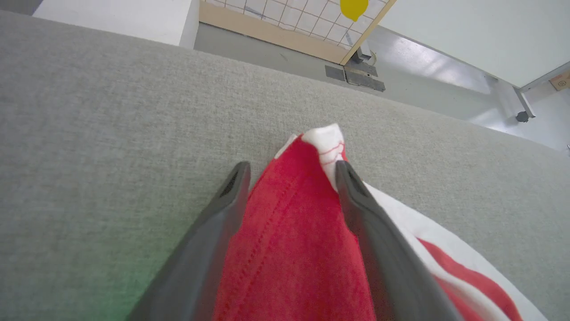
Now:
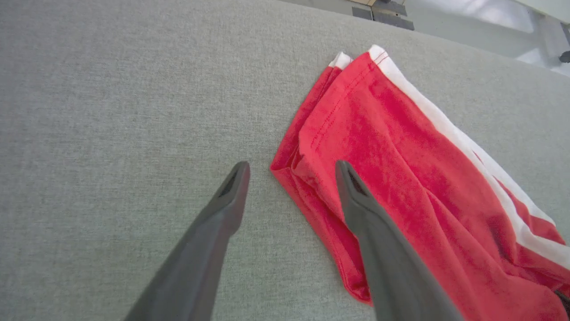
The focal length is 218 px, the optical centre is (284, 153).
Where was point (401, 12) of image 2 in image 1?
[372, 72]
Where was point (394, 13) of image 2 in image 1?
[366, 73]
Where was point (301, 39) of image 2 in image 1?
[243, 118]
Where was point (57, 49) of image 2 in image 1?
out of view
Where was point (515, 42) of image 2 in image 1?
[474, 102]
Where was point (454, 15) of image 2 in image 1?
[419, 77]
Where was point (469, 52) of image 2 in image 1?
[461, 130]
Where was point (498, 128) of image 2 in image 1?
[512, 234]
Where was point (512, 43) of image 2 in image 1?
[472, 103]
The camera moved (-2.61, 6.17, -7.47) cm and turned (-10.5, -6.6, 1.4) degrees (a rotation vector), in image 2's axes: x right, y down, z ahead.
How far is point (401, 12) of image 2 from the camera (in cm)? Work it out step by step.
Same point in image 1: (372, 72)
Lens distortion: small
With the camera's turn undone = (372, 72) rotated by (10.5, 6.6, -1.4) degrees = (410, 13)
Shift in x = 410 - 401 = 9 px, too small to triangulate
Depth ~ 75.3 cm
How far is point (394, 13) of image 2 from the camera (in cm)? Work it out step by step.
Same point in image 1: (366, 73)
Lens distortion: small
With the camera's turn undone = (366, 73) rotated by (10.5, 6.6, -1.4) degrees = (403, 15)
Shift in x = 403 - 394 = 9 px, too small to triangulate
Depth ~ 74.3 cm
